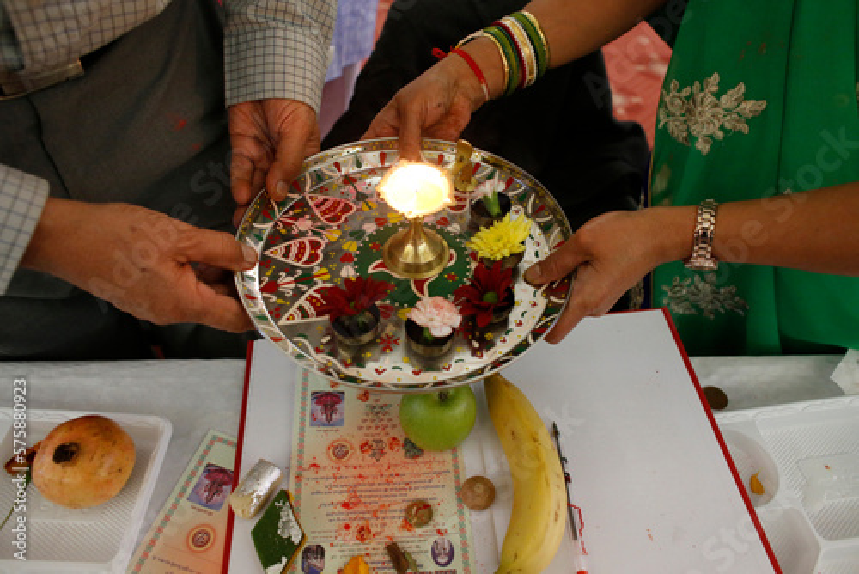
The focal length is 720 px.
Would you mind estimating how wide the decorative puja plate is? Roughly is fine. Probably around 12 inches.
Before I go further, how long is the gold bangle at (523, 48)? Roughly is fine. Approximately 3 inches.
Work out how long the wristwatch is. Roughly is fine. I make the wristwatch about 2 inches.
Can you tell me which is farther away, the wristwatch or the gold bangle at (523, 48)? That would be the gold bangle.
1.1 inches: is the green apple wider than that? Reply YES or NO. YES.
